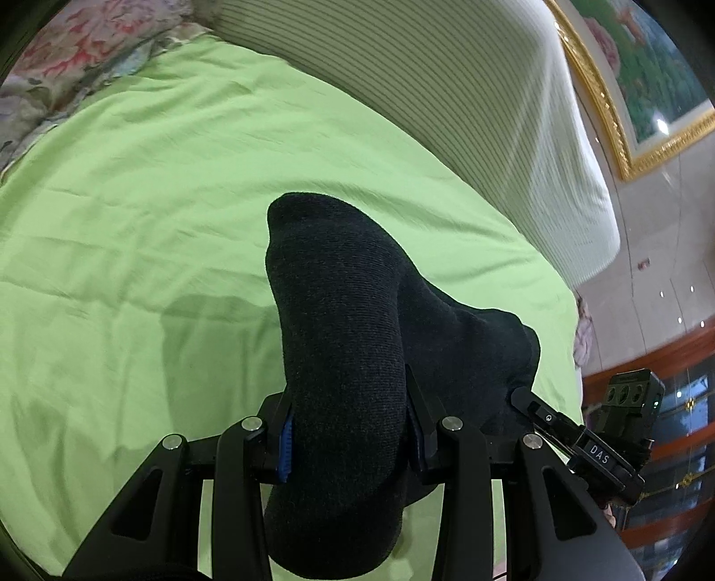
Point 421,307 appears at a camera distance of 13 cm.
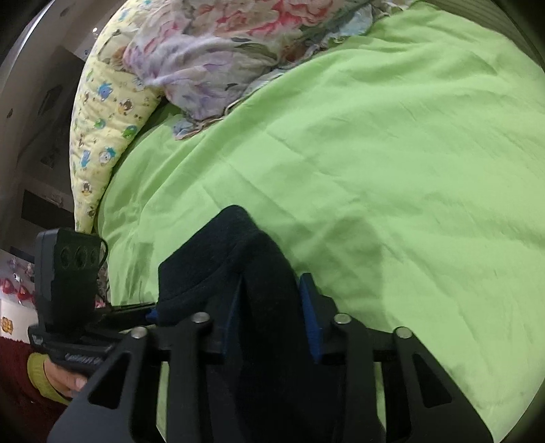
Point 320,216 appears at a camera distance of 15 cm.
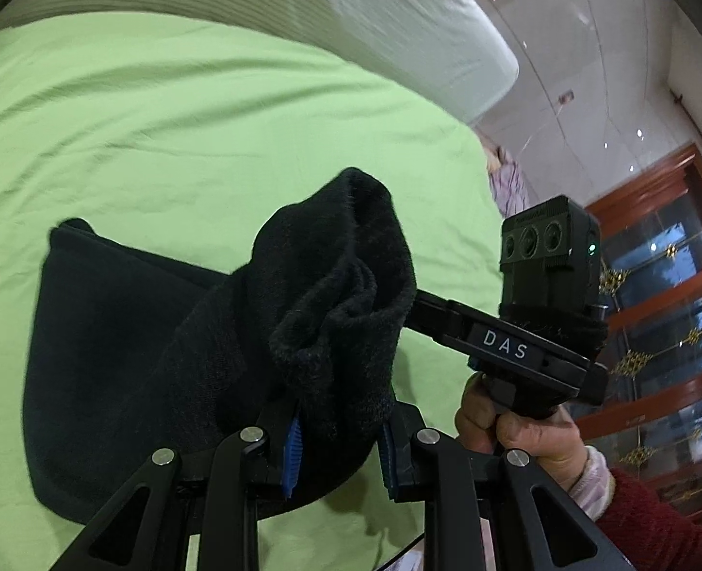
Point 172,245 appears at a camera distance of 20 cm.
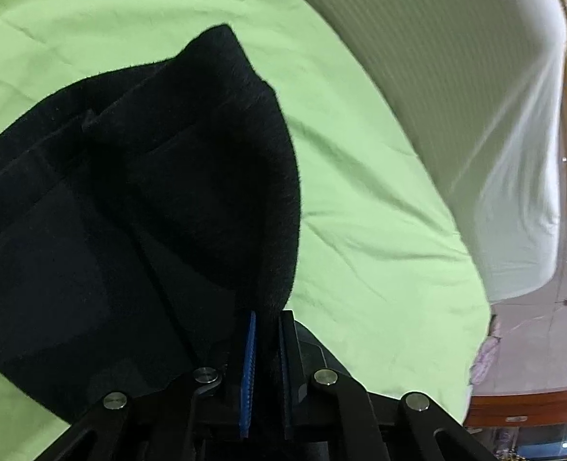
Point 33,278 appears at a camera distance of 12 cm.
